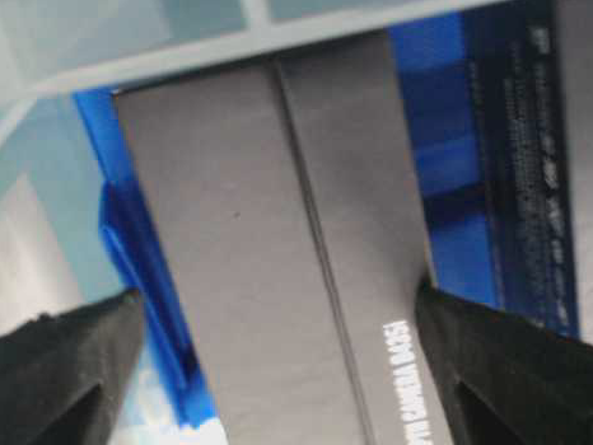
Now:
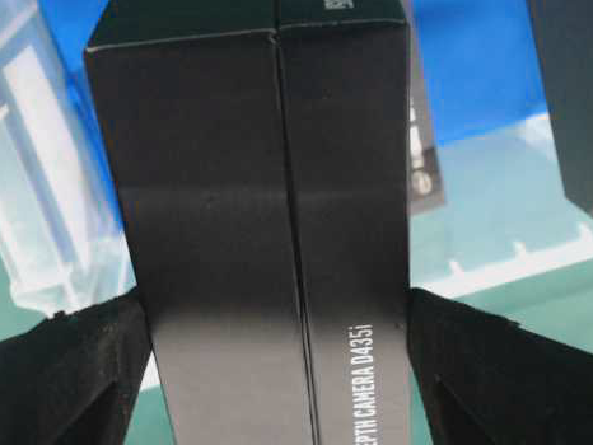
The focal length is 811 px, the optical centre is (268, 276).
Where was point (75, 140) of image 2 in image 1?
hidden
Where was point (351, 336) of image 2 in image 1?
moved
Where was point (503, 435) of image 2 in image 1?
on the gripper
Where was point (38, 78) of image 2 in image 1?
[47, 230]
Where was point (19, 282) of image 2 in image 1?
out of view
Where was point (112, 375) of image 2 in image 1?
on the gripper
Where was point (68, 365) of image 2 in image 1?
on the gripper
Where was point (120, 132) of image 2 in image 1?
moved
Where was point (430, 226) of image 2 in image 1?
out of view
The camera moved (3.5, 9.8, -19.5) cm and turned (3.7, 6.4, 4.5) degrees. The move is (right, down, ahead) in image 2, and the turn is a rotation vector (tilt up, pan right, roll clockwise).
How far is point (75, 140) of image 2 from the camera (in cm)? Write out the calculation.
Same point in image 1: hidden, so can't triangulate
Estimated depth ~ 41.8 cm
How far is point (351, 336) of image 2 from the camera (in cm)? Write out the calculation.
Same point in image 1: it moved, so can't triangulate
Estimated depth ~ 16.1 cm
